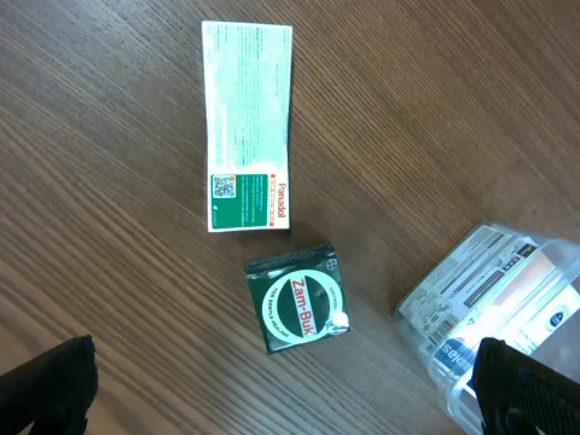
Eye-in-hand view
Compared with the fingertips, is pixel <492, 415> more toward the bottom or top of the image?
Bottom.

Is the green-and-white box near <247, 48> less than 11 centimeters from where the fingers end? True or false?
False.

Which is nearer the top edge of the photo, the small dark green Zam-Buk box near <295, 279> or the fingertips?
The small dark green Zam-Buk box near <295, 279>.

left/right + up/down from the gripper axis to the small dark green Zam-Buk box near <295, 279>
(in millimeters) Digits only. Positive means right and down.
(5, 77)

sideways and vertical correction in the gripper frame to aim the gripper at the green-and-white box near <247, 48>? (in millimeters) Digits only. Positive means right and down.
(-23, -61)

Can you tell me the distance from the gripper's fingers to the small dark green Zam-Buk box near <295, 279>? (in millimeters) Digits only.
162

